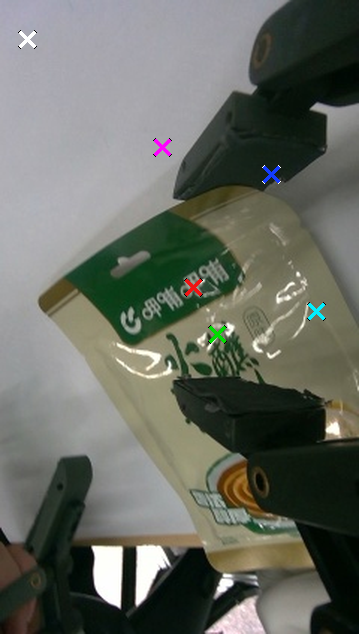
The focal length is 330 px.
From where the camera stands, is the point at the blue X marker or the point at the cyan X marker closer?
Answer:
The nearer one is the point at the blue X marker.
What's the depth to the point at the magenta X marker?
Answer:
Around 133 mm.
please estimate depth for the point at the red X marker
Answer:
The point at the red X marker sits about 137 mm away.
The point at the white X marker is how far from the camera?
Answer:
Its depth is about 141 mm.
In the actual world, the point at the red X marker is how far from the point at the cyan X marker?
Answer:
Best guess: 49 mm.
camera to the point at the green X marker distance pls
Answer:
Approximately 141 mm.
